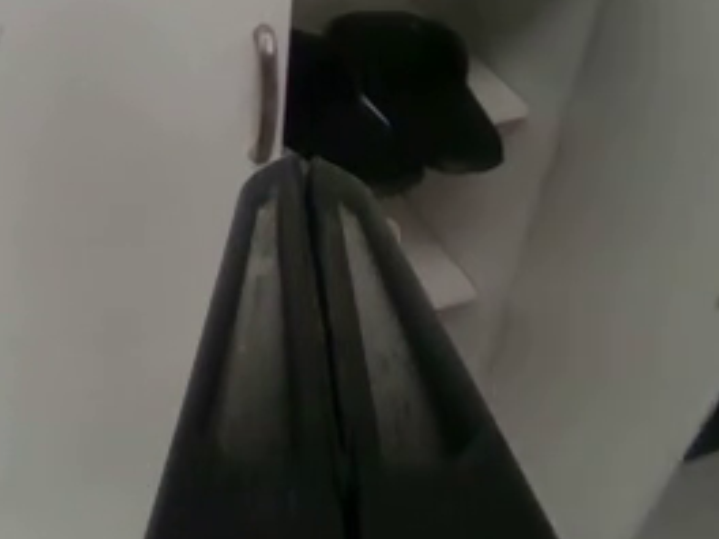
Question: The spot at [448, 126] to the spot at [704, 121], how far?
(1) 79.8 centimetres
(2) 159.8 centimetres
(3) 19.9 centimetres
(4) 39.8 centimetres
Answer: (3)

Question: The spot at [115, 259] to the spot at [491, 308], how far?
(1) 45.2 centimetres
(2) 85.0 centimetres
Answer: (1)

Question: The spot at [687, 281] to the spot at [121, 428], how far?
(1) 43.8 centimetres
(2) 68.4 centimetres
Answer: (1)

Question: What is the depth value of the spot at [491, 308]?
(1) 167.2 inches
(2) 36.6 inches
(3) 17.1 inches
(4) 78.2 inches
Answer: (2)

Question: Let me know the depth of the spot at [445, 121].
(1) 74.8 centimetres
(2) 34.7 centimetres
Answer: (1)

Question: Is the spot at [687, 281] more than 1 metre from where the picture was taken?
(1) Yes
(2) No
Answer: (2)

